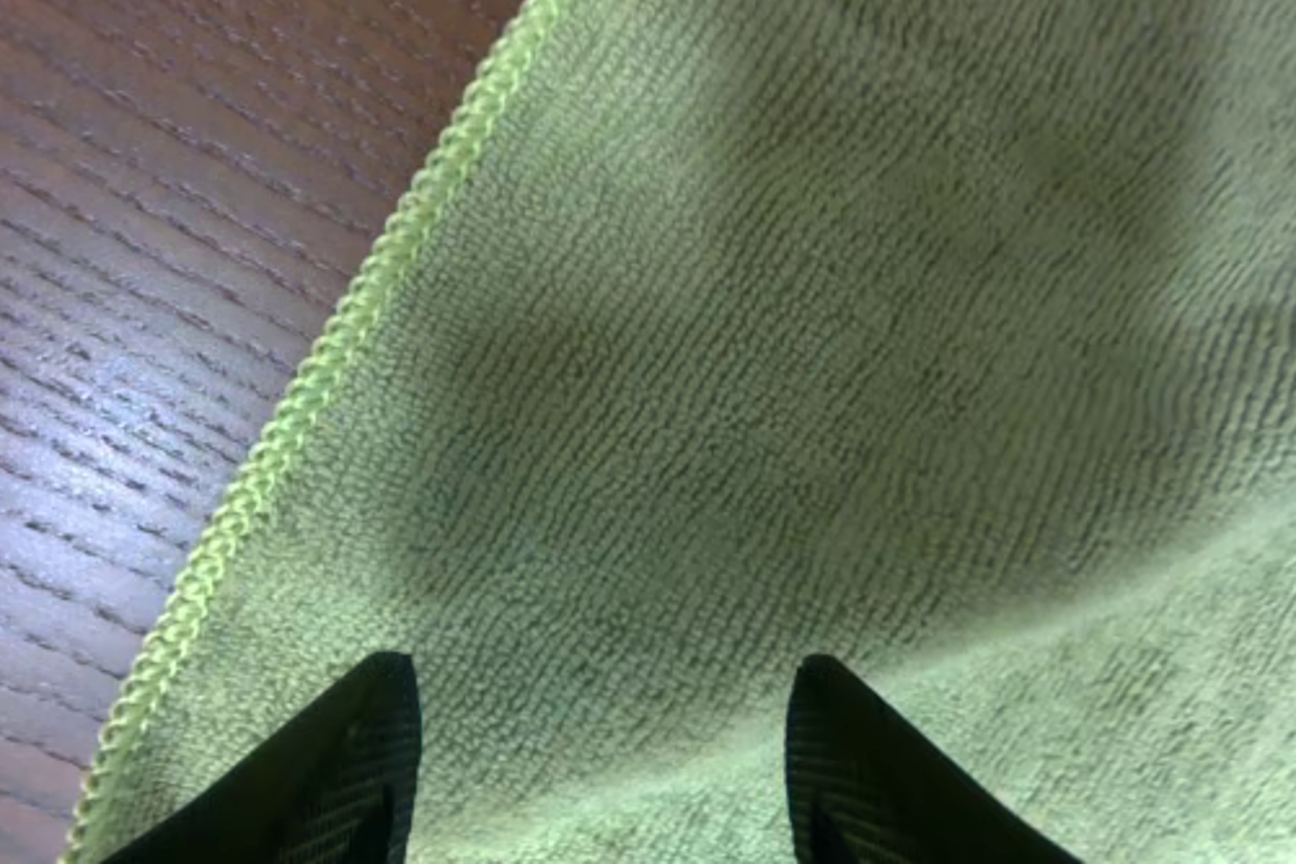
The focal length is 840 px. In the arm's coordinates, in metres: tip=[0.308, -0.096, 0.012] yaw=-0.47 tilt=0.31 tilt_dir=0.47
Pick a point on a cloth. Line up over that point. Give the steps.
Cloth: at (867, 345)
Spot straight below the gripper: (558, 605)
Gap right in the picture ≈ 0.043 m
Gap up in the picture ≈ 0.036 m
Picture right, in the arm's axes = (cos(yaw), sin(yaw)) = (cos(-0.47), sin(-0.47)) = (0.892, -0.453)
Picture up, in the arm's axes = (-sin(yaw), cos(yaw)) = (0.453, 0.892)
Move = gap right × picture right + gap up × picture up = 0.043 × (0.892, -0.453) + 0.036 × (0.453, 0.892) = (0.055, 0.013) m
New position = tip + move = (0.308, -0.096) + (0.055, 0.013) = (0.363, -0.083) m
Length of the move = √(0.055² + 0.013²) = 0.057 m
Lined up to begin with (within 0.02 m)? 0.057 ≥ 0.02, so no
